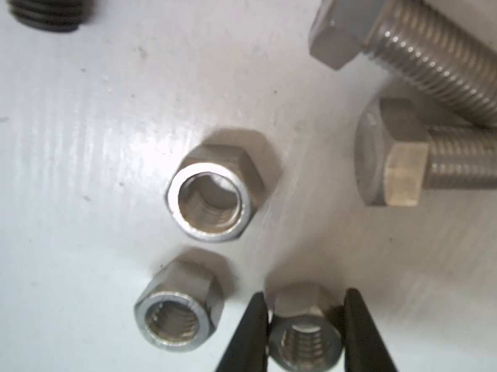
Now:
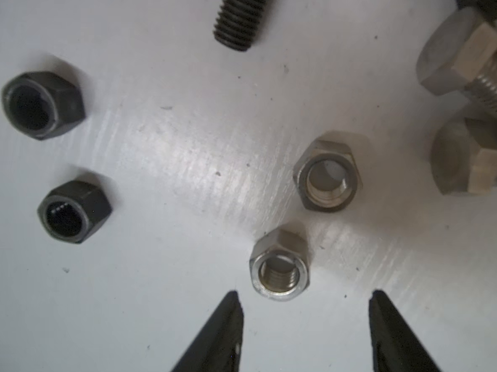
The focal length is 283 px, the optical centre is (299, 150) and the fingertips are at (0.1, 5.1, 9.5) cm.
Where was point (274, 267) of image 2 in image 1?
[169, 309]
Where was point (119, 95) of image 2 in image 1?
out of view
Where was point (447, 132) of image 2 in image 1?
[365, 119]
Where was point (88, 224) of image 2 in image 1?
out of view
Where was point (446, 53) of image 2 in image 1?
[327, 3]
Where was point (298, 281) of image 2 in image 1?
[199, 327]
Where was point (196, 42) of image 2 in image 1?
[13, 26]
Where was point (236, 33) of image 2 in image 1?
[46, 8]
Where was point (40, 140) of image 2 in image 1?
out of view
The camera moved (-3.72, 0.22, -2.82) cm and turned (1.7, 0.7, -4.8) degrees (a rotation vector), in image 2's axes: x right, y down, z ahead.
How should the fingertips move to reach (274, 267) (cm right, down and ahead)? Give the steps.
Same point in image 1: (169, 309)
Lens distortion: small
With the camera's turn undone = (169, 309) rotated by (-1.7, -0.7, 4.8) degrees = (149, 309)
Disparity in x = 149 − 274 = -125 px
Pixels from centre = 149 − 299 = -150 px
Depth = (focal length × move right − pixels from centre × move ahead) / disparity = (283 × (-3.72) − (-150) × (-2.82)) / (-125) = (-1052.76 − 423) / (-125) = -1475.76 / (-125) = 11.8 cm
Right of the camera ≈ -1.0 cm
Down from the camera ≈ 4.5 cm
Offset = (right, down, depth) − fingertips = (-1.0, 4.5, 11.8) − (0.1, 5.1, 9.5) = (-1.1, -0.6, 2.3) cm
Between the fingers? no
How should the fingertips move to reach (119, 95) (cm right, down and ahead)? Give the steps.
Same point in image 1: out of view, so can't triangulate
Depth by eye ≈ 11.1 cm
Right of the camera ≈ -7.1 cm
Down from the camera ≈ -2.0 cm
Offset = (right, down, depth) − fingertips = (-7.1, -2.0, 11.1) − (0.1, 5.1, 9.5) = (-7.2, -7.1, 1.6) cm
Between the fingers? no
